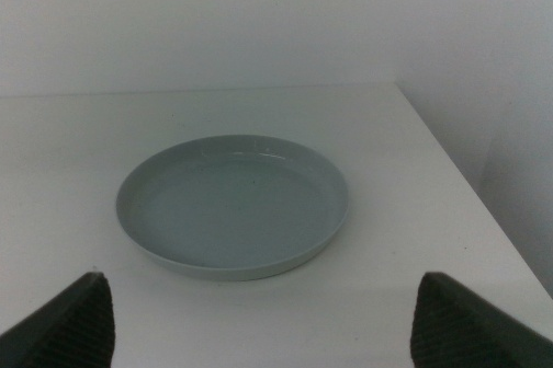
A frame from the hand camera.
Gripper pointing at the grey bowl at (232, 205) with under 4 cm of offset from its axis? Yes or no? no
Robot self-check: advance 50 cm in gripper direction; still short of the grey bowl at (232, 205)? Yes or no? no
